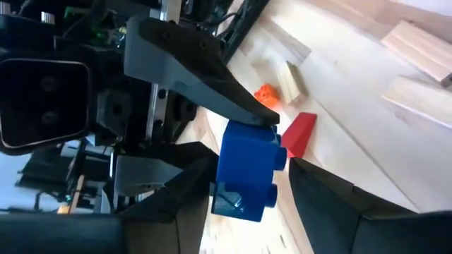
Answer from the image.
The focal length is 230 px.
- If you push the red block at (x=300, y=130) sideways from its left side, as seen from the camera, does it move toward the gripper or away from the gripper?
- away from the gripper
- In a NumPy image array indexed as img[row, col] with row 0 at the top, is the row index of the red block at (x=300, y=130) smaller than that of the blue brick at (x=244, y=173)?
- yes
